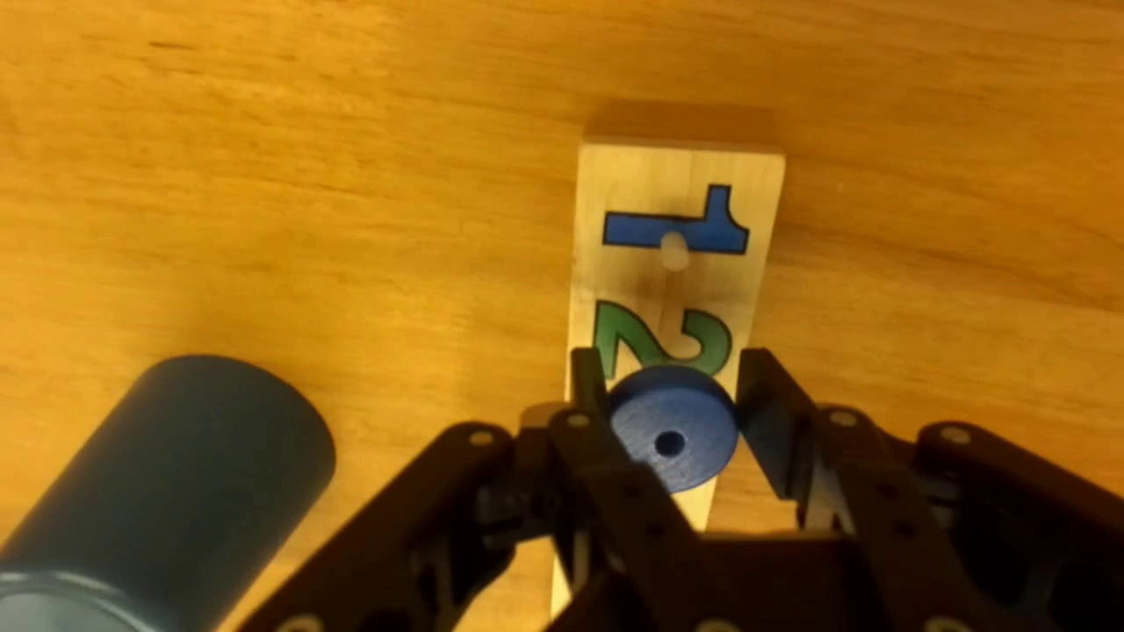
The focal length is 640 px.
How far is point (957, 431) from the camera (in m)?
0.12
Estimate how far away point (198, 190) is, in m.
0.19
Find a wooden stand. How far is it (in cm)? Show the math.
Location: (677, 203)
Endpoints: (573, 261), (762, 272)
Span in pixels = sqrt((762 - 573)^2 + (272 - 261)^2) = 189 px
Physical span ≈ 5.3 cm
Distance from the camera = focal length * physical span / span in pixels = 640 * 5.3 / 189 = 17.9 cm
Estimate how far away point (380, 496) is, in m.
0.10
